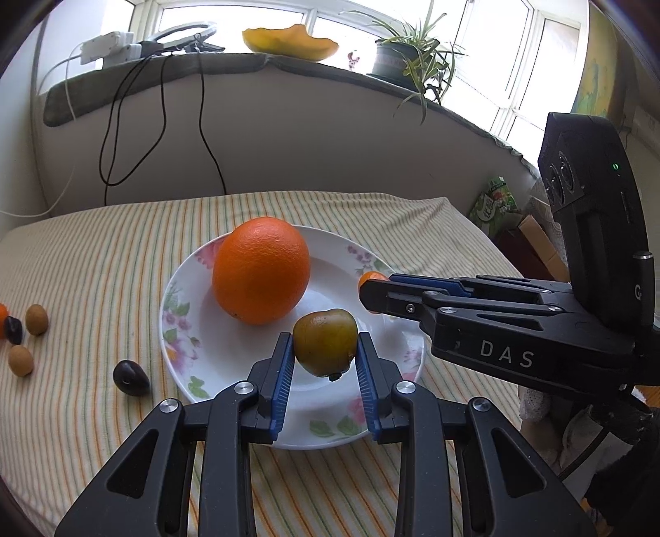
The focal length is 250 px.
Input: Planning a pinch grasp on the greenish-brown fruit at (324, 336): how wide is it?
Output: Around 2.9 centimetres across.
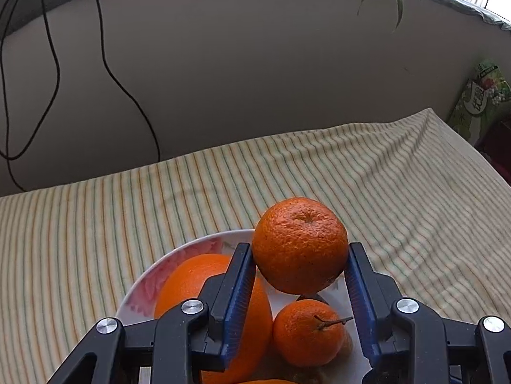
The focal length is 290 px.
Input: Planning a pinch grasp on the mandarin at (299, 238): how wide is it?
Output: Around 3.7 centimetres across.
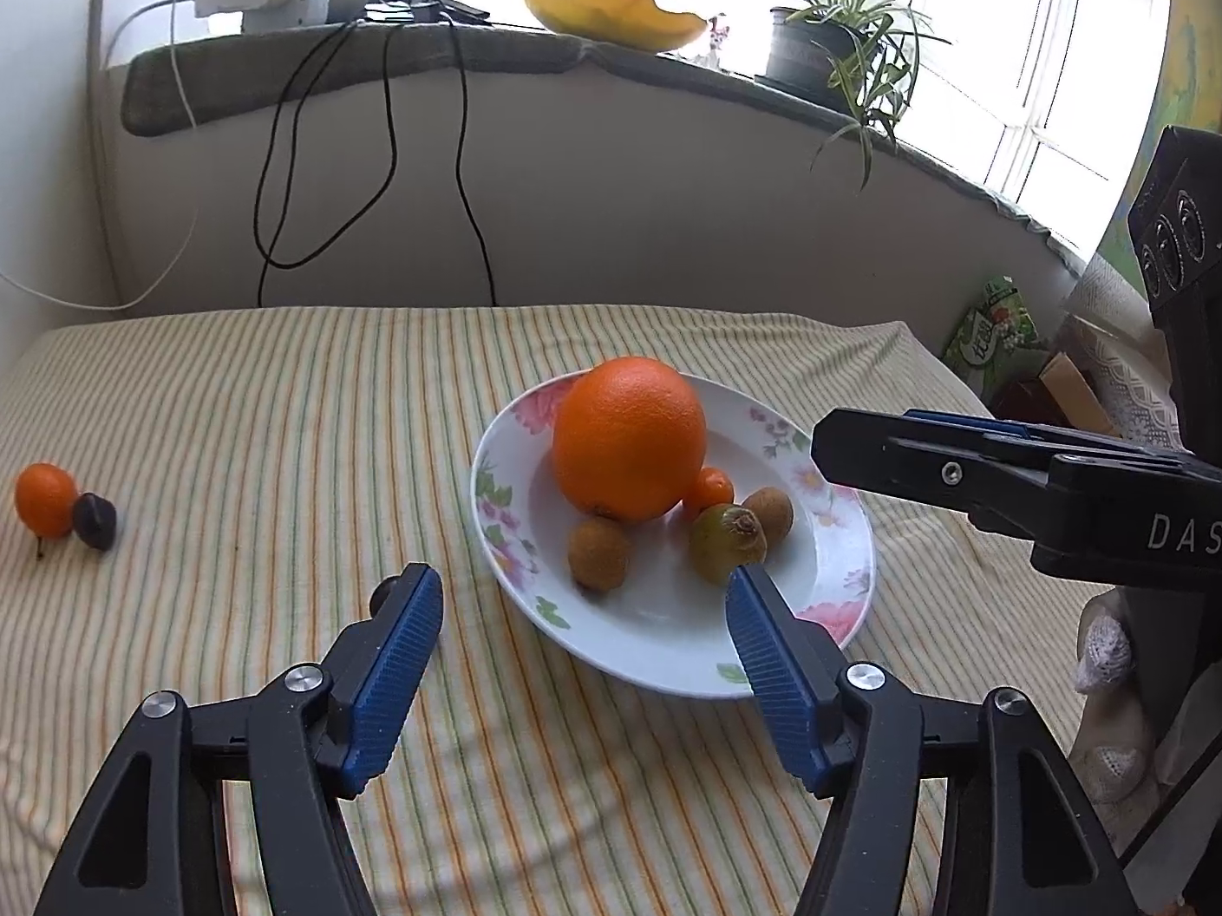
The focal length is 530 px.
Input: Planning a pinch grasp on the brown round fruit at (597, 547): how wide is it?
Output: Around 2.3 centimetres across.
